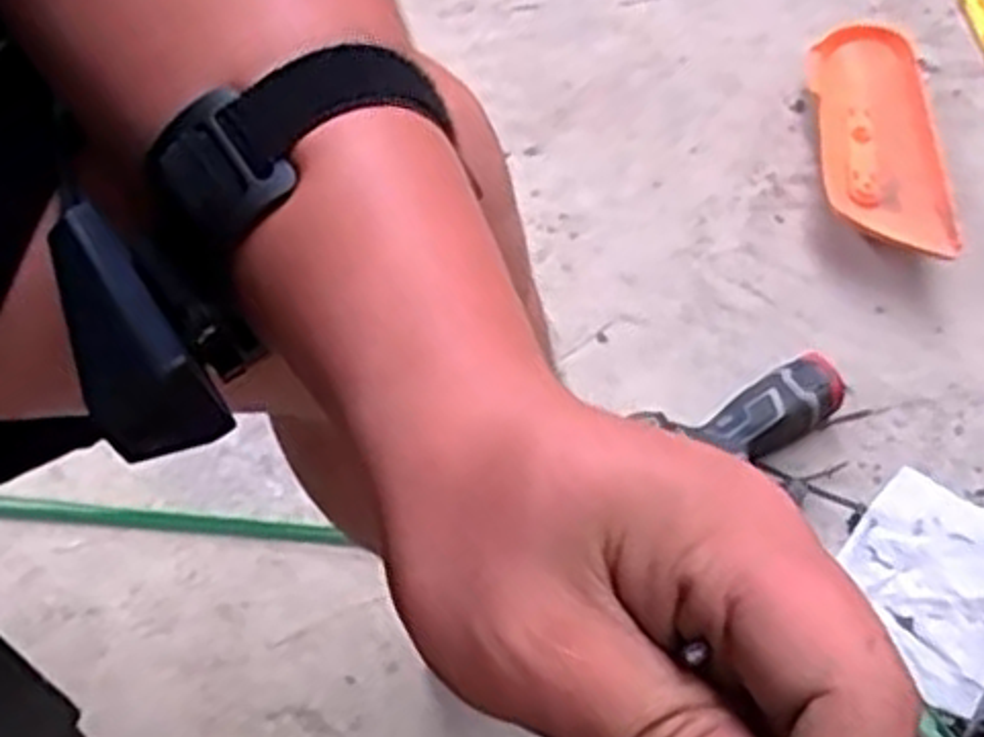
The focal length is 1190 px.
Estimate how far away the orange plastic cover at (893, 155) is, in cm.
117.2
